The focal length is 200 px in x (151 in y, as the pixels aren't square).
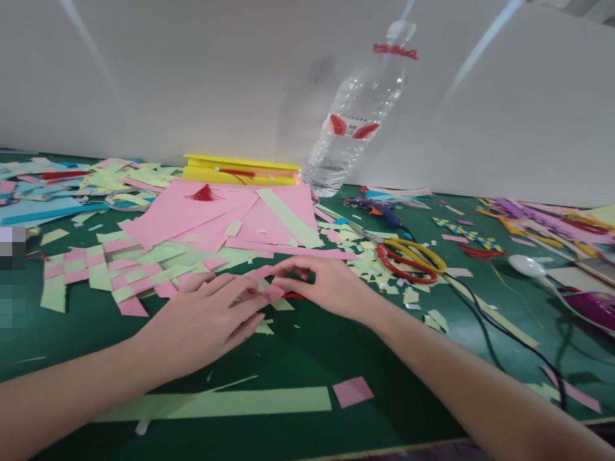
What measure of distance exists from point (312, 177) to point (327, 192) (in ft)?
0.21

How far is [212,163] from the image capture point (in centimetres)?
42.0

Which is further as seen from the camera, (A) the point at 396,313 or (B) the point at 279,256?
(B) the point at 279,256

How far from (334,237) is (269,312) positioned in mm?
206

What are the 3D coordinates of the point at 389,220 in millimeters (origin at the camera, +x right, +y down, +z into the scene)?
(163, -27, 452)

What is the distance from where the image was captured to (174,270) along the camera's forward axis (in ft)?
0.76

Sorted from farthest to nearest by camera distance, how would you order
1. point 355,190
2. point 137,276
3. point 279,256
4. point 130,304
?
point 355,190
point 279,256
point 137,276
point 130,304

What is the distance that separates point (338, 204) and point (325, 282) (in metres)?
0.31

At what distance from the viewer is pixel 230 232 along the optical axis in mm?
313

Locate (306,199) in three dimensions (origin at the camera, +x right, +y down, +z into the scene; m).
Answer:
(-0.005, -0.087, 0.435)

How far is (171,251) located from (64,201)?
239mm

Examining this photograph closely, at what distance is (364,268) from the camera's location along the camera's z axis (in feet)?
1.11

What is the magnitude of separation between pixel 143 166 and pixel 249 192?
0.25m

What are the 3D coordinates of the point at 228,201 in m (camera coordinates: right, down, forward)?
(-0.152, -0.075, 0.370)

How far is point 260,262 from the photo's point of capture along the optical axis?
288 millimetres

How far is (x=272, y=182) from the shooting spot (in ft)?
1.51

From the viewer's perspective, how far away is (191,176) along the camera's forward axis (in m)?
0.40

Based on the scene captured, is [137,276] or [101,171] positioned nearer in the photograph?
[137,276]

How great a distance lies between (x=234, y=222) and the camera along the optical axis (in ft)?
1.09

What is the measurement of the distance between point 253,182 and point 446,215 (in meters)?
0.48

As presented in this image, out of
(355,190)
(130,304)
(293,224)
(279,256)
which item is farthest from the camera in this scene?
(355,190)

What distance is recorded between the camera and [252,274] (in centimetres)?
26.5

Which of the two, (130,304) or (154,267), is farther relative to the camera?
(154,267)
